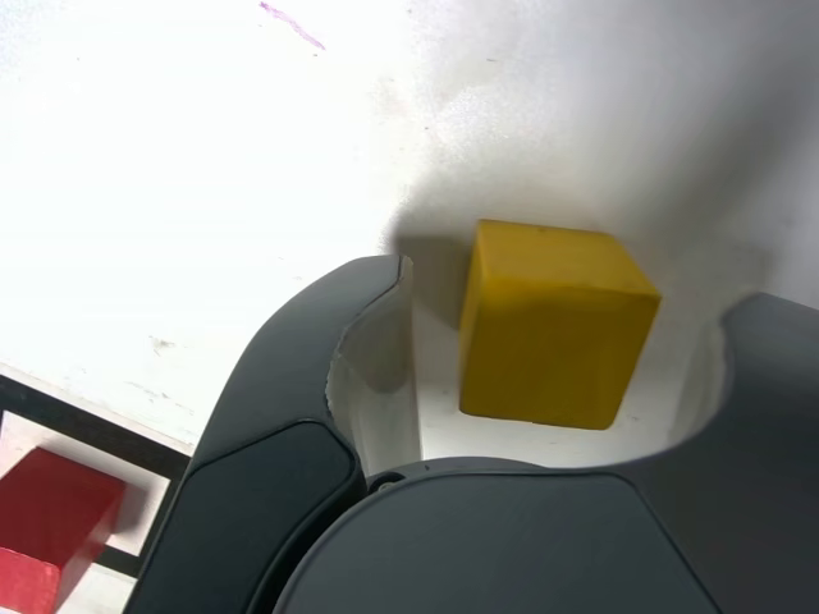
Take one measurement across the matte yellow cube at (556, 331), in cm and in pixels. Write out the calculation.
Physical size ~ 5.5 cm
Edges: (545, 423), (570, 229)
Size in pixels = sqrt((570 - 545)**2 + (423 - 229)**2) = 196 px
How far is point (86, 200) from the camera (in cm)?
15.4
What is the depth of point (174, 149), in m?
0.14
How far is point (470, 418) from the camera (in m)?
0.18
